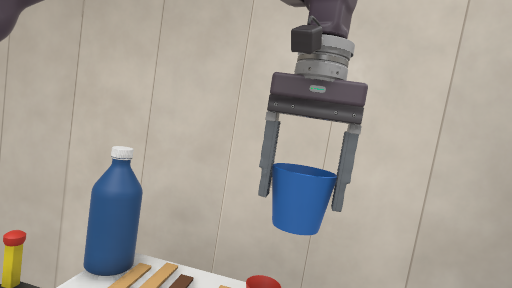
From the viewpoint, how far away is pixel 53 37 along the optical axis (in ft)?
3.751

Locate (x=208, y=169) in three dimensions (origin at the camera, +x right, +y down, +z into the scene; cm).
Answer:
(-15.7, 8.4, 105.7)

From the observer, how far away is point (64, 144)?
1.165 m

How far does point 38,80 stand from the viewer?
46.01 inches

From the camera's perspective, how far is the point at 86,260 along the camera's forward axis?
65.2 cm

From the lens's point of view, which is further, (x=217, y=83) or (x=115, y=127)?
(x=115, y=127)

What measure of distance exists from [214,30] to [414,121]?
0.667m

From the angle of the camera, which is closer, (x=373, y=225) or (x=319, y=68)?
(x=319, y=68)

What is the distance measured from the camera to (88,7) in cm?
110.7

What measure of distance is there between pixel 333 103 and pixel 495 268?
0.886 metres

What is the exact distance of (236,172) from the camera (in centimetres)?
103.8

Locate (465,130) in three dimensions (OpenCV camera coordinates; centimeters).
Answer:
(58.6, -3.8, 89.3)

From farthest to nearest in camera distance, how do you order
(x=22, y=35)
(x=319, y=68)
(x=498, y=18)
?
(x=22, y=35) → (x=498, y=18) → (x=319, y=68)

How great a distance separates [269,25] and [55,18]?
774 mm

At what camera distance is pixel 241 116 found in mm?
1022

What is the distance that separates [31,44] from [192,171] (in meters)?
0.763

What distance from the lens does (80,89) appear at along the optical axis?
1.135 meters

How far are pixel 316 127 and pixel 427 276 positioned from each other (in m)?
0.545

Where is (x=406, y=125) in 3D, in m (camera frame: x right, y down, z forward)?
(0.435, -0.053, 0.923)

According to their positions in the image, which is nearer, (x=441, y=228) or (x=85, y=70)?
(x=441, y=228)

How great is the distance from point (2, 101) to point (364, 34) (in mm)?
1314

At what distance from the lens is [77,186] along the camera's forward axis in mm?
1165

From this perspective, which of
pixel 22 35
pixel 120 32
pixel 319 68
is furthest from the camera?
pixel 22 35
